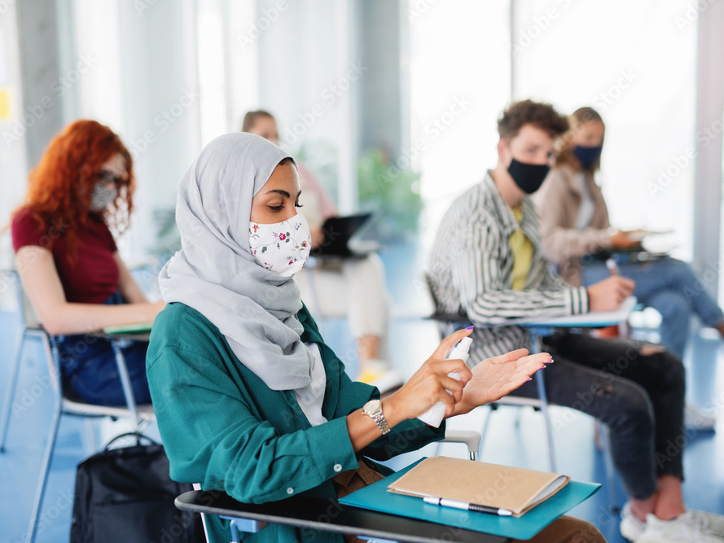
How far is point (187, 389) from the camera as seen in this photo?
1.25 m

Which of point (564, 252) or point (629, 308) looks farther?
point (564, 252)

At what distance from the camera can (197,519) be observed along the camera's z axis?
65.3 inches

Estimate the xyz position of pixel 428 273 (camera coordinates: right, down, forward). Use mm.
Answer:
(230, 6, 2580)

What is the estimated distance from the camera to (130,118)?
5.72m

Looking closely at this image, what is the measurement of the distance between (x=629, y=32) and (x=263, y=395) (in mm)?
4413

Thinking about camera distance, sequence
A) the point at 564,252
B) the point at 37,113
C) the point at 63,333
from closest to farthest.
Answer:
the point at 63,333
the point at 564,252
the point at 37,113

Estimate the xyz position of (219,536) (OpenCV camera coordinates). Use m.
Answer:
(-0.26, 0.49, 1.38)

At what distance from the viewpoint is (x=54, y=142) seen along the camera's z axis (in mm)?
2566

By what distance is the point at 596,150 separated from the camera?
359 cm

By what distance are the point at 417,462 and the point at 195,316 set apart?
18.8 inches

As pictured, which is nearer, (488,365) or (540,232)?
(488,365)

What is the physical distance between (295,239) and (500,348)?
115 cm

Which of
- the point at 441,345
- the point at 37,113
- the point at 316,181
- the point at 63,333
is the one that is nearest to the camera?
the point at 441,345

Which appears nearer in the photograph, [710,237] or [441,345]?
[441,345]

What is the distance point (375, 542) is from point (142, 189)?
495cm

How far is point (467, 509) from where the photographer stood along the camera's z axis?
113 cm

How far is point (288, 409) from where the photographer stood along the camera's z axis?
1417mm

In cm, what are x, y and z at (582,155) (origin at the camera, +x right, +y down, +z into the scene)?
(106, -56, 359)

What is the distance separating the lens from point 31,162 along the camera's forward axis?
18.3ft

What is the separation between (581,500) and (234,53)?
5099mm

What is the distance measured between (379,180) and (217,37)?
1.62 m

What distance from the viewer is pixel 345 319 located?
572 cm
